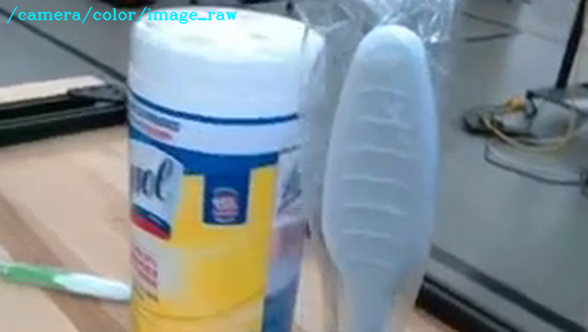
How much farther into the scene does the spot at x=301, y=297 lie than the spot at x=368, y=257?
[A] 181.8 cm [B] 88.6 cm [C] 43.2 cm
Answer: C
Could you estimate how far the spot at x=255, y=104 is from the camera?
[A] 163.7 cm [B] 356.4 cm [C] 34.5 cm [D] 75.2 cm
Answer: C
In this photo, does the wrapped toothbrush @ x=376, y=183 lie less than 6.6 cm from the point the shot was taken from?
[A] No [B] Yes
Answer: A
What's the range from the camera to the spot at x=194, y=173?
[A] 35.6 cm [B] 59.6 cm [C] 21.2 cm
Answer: A
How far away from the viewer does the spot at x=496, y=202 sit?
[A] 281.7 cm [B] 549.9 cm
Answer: A
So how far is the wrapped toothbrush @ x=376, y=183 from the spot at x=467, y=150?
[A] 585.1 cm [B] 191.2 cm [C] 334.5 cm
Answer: C
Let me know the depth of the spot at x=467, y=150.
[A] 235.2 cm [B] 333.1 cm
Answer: B
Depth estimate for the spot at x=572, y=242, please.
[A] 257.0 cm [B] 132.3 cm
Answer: A
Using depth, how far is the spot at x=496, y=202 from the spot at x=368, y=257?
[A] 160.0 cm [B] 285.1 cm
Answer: B
